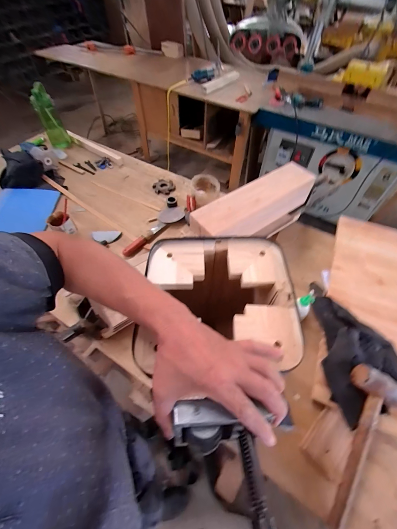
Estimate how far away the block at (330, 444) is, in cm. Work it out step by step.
Edge pixels: (342, 415), (311, 462)
Real size across the view: about 13.3 cm
Apparent size = sqrt((342 - 311)^2 + (462 - 415)^2) = 56 px
Focal length: about 230 px
Depth = focal length * real size / apparent size = 230 * 13.3 / 56 = 54.6 cm
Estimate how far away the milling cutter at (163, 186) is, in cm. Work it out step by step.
Edge pixels: (152, 186), (175, 187)
Real size across the view: about 10.8 cm
Apparent size = sqrt((175 - 152)^2 + (187 - 186)^2) = 23 px
Depth = focal length * real size / apparent size = 230 * 10.8 / 23 = 108.0 cm
